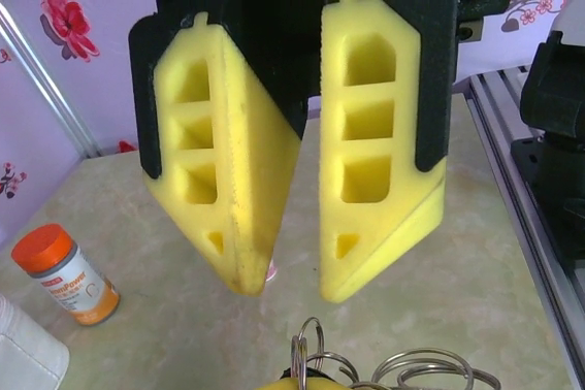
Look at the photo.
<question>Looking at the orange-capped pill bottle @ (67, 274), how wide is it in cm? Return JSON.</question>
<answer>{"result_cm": 4.8}</answer>
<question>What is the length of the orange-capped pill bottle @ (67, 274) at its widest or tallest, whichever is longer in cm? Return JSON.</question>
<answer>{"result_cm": 11.6}</answer>
